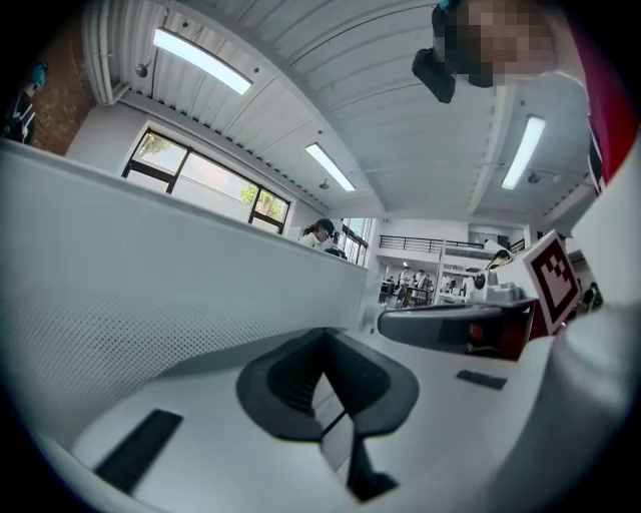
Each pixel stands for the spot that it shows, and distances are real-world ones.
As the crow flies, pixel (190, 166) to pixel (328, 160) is 249 cm.
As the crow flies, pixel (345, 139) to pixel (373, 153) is 55 cm.
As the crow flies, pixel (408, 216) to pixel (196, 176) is 450 cm.
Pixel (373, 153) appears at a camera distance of 204 cm.
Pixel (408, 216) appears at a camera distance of 323 cm.
